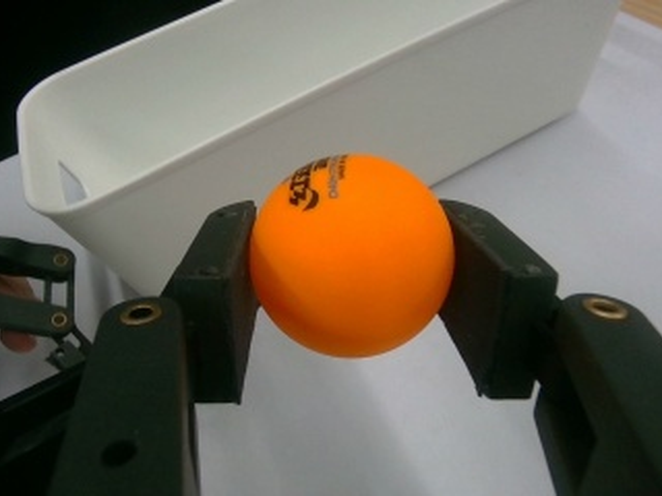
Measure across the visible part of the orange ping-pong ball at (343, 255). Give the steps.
True span: about 4.1 cm
Endpoints: (249, 255), (454, 255)
Apparent span = 454 - 249 = 205 px
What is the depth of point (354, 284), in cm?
8.1
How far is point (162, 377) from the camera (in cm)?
6.0
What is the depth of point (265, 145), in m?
0.172
